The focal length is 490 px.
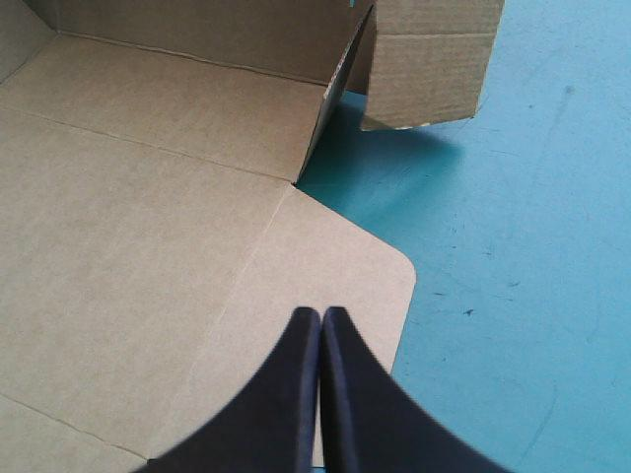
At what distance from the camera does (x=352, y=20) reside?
33.9 centimetres

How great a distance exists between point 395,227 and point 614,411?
0.147 meters

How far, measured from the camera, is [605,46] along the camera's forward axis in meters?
0.408

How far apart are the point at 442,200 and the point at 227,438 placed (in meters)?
0.274

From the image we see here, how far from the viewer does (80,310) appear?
279 millimetres

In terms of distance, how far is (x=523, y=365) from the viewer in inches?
10.09

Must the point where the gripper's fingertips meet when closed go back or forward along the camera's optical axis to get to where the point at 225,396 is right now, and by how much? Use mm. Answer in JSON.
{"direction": "forward", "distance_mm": 127}

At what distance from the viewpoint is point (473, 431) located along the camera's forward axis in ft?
0.783

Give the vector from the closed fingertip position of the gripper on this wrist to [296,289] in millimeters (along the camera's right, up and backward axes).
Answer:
(-12, -12, -161)

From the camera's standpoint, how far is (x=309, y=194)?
1.070 ft

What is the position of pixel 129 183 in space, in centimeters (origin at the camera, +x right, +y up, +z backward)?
(-12.6, 2.0, -33.3)

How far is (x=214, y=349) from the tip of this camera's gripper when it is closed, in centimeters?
15.7

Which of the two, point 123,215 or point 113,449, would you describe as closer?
point 113,449

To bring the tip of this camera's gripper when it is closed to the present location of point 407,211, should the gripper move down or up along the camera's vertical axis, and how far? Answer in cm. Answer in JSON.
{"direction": "up", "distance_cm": 3.4}

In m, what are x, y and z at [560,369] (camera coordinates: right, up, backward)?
(0.127, -0.081, -0.255)

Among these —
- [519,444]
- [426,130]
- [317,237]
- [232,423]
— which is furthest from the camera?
[426,130]

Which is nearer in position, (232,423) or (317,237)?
(232,423)

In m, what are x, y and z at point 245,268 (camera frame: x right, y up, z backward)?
(-0.041, -0.033, -0.292)

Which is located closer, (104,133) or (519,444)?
(519,444)

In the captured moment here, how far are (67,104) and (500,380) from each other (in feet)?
1.172

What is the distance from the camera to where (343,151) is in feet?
1.144

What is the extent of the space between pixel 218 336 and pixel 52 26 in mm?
335

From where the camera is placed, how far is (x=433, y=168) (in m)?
0.337

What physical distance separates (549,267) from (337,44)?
20.9 centimetres

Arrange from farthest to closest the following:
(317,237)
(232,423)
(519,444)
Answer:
(317,237)
(519,444)
(232,423)

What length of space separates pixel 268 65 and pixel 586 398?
30.9cm

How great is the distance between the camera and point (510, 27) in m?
0.428
